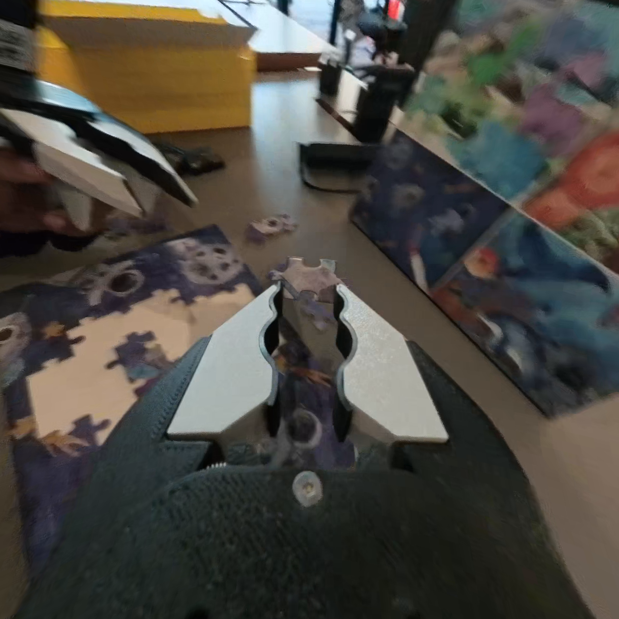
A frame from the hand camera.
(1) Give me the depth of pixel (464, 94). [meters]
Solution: 0.228 m
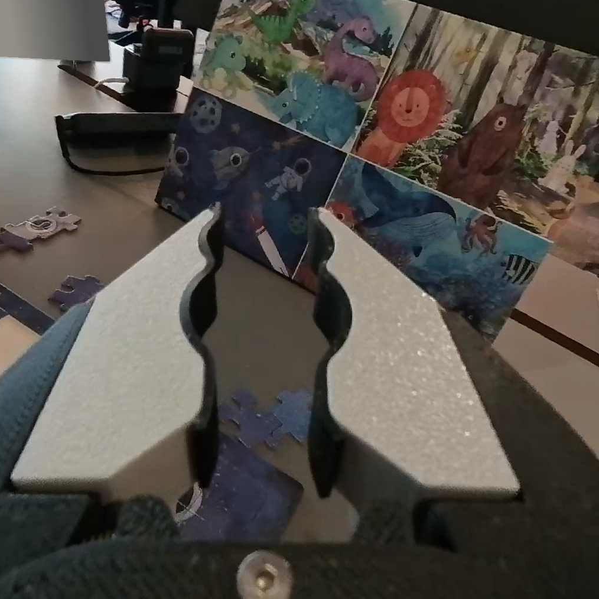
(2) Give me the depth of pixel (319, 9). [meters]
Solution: 0.334 m
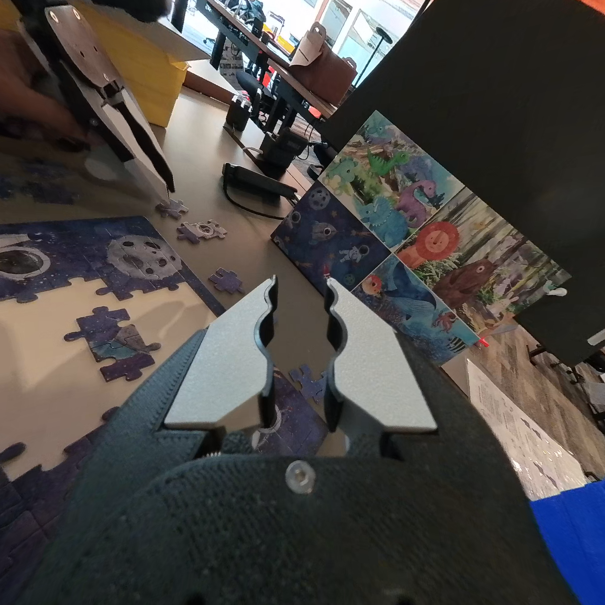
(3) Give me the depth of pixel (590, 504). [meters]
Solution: 0.268 m
